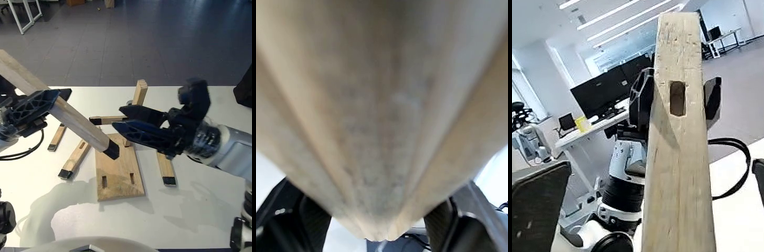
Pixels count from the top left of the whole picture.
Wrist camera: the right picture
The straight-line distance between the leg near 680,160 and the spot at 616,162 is 260 millimetres.
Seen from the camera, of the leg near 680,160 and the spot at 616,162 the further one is the spot at 616,162.
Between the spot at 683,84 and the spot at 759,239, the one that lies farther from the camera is the spot at 759,239.
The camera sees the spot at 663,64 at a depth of 137 millimetres.
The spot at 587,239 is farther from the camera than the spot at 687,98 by 224 millimetres.
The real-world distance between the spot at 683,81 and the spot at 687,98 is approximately 12 millimetres.
